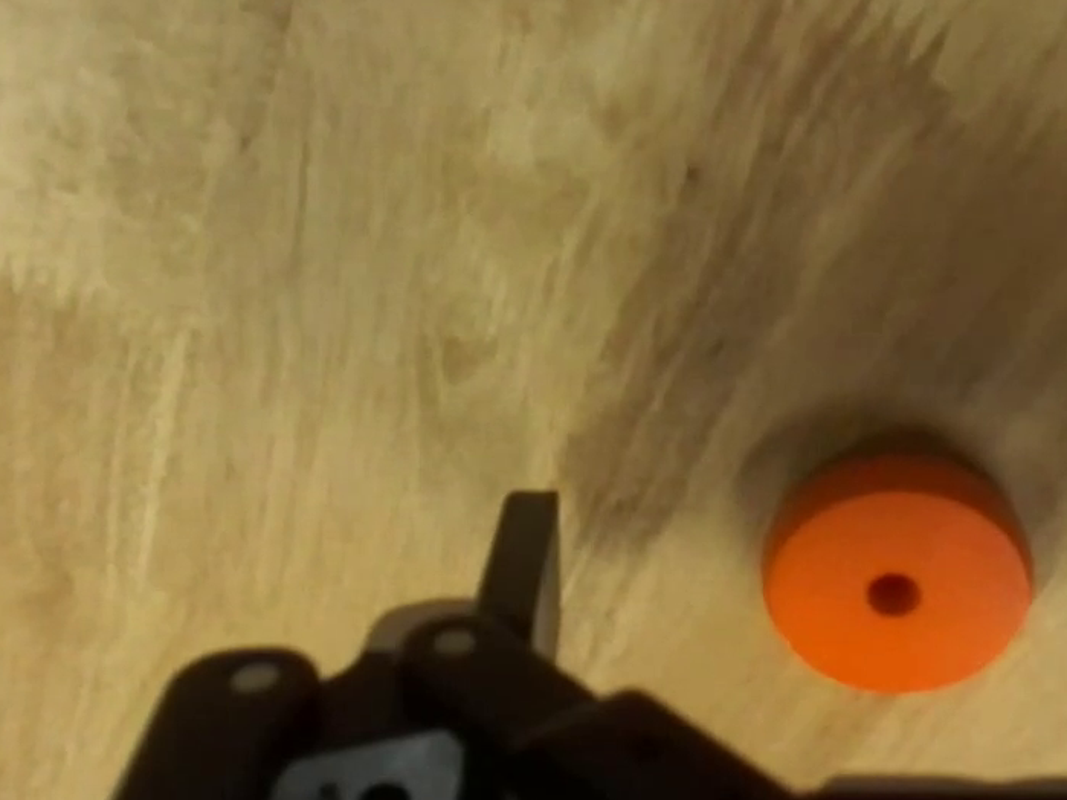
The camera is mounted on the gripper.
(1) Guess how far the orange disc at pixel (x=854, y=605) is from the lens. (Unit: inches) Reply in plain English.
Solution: The distance between the lens and the orange disc at pixel (x=854, y=605) is 6.2 inches.
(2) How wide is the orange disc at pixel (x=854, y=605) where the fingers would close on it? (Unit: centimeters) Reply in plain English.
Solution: The width of the orange disc at pixel (x=854, y=605) is 3.6 centimeters.
